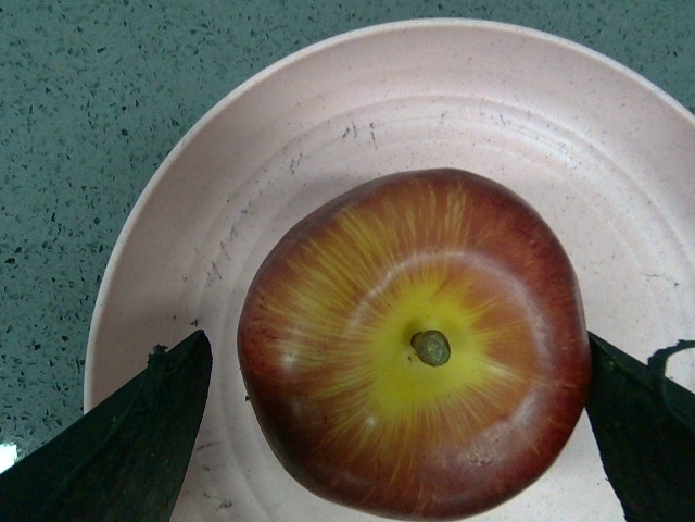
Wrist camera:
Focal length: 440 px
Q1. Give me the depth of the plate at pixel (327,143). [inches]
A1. Depth: 5.9 in.

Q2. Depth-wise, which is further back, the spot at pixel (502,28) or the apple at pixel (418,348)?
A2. The spot at pixel (502,28) sits farther back.

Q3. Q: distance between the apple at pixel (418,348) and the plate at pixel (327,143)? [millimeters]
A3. That's roughly 93 mm.

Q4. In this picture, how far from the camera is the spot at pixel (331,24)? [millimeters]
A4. 172 mm or so.

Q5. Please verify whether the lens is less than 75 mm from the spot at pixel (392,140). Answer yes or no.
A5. No.

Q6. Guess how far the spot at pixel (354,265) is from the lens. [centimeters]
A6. Maybe 8.1 cm.

